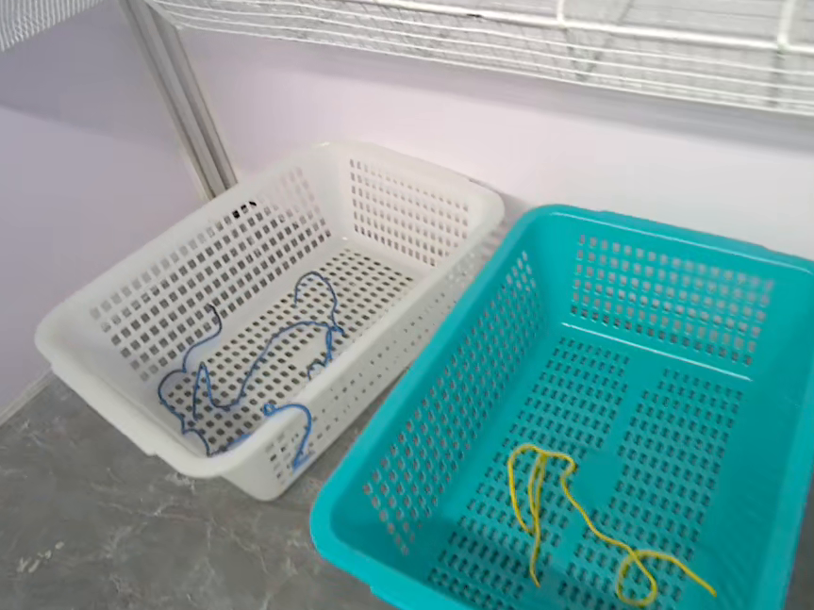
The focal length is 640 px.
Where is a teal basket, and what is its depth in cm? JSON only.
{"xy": [636, 343], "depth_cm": 58.0}
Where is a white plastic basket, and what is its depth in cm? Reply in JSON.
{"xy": [358, 214], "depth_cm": 69.1}
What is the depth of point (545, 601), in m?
0.44
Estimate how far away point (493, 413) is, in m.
0.54
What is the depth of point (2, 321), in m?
0.65
